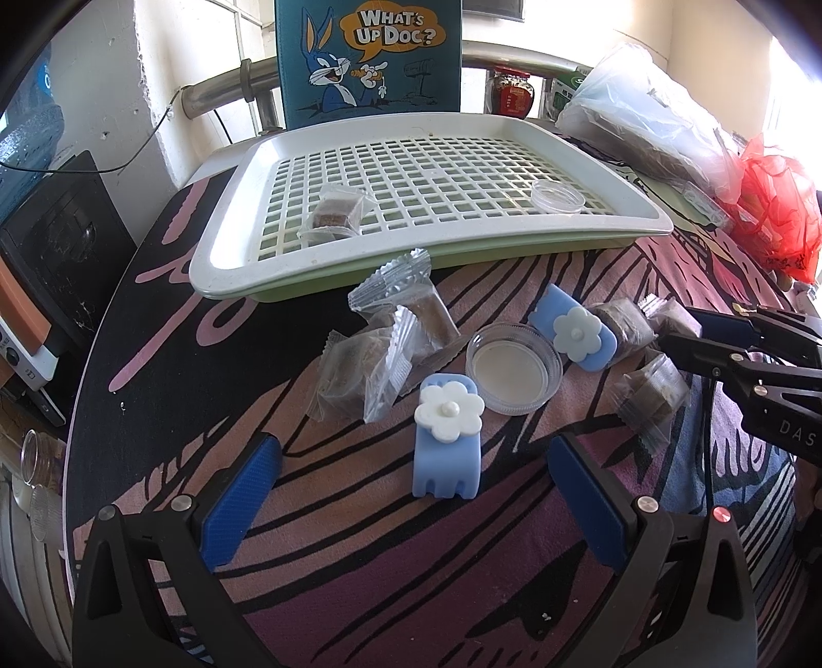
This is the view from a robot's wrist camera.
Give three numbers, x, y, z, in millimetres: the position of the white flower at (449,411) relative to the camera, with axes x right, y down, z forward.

(11, 21, 96)

